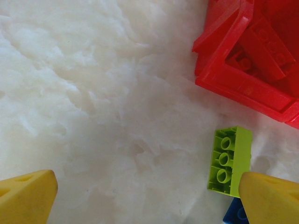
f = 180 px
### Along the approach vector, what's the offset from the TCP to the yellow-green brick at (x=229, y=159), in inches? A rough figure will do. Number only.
3

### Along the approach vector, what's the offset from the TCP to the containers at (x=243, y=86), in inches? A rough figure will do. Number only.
4

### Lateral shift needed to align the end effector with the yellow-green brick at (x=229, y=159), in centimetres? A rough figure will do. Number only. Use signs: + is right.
8

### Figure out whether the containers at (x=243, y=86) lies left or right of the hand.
right

